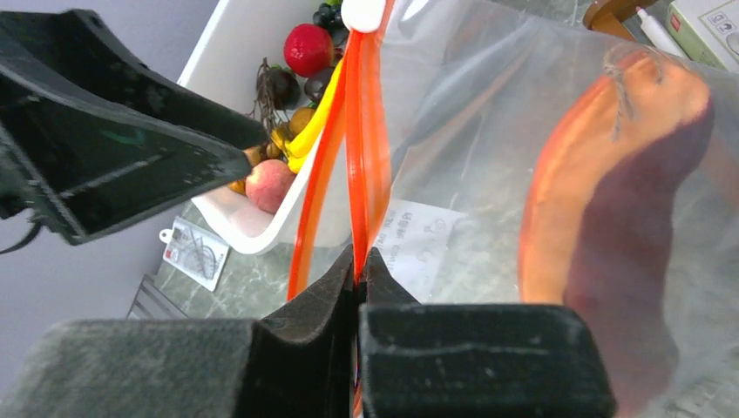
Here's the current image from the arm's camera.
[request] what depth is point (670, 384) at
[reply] Approximately 291 millimeters.
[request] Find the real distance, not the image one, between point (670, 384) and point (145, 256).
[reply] Approximately 784 millimeters.
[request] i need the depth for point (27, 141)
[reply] Approximately 154 millimeters.
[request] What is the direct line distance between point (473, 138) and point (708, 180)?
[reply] Approximately 212 millimeters.
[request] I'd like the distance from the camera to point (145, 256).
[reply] Approximately 705 millimeters.
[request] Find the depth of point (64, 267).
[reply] Approximately 606 millimeters.
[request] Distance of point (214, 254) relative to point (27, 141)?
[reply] Approximately 491 millimeters.
